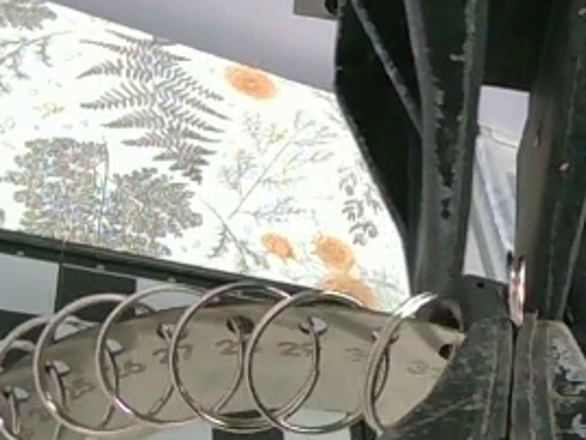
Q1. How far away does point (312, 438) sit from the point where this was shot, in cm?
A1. 47.6 centimeters

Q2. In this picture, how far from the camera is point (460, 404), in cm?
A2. 10.2 centimeters

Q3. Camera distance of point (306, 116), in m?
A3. 0.727 meters

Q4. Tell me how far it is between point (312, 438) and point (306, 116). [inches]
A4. 12.3 inches

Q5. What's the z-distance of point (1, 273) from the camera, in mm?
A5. 488 millimeters

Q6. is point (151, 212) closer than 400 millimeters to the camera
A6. Nope

